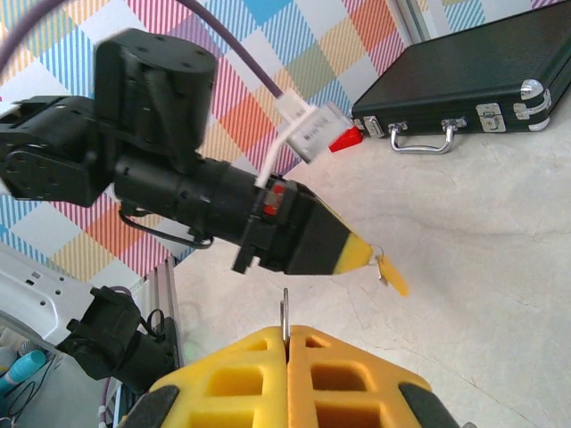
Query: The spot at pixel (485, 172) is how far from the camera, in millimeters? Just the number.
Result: 415
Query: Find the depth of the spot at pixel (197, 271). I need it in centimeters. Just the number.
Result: 65.4
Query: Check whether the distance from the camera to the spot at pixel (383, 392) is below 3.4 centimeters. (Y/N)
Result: N
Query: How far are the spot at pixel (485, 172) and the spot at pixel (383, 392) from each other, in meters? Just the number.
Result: 0.428
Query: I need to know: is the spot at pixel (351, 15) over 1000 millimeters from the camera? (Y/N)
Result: N
